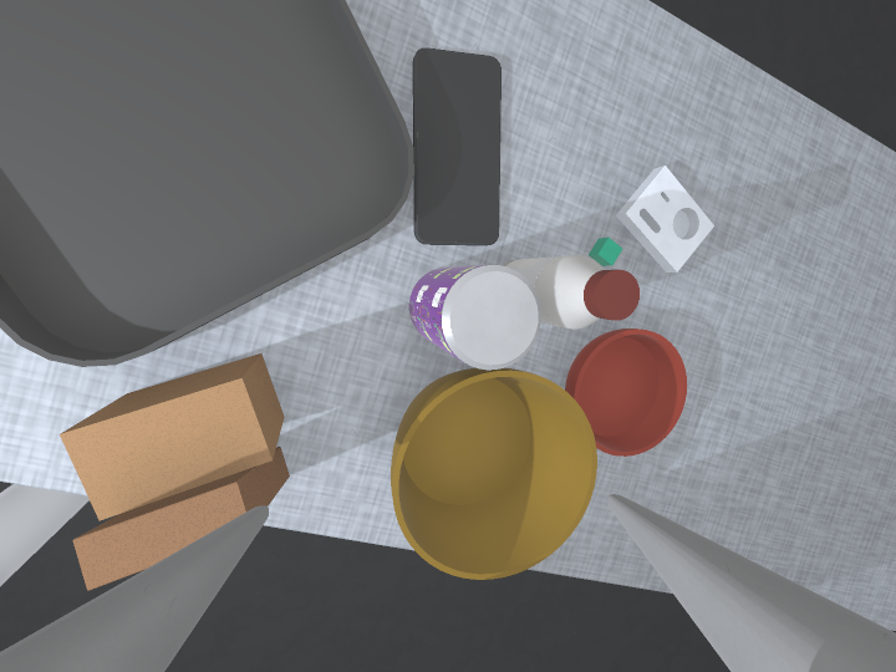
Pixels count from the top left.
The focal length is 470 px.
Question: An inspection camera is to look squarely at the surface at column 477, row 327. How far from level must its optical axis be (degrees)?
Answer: ~90 degrees

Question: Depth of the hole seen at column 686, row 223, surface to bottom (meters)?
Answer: ~0.013 m

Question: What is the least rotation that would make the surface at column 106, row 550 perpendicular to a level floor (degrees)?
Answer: ~76 degrees

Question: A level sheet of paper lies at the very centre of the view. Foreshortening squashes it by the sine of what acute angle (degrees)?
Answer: ~73 degrees

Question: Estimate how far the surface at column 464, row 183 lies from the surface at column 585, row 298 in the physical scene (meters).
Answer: ~0.163 m

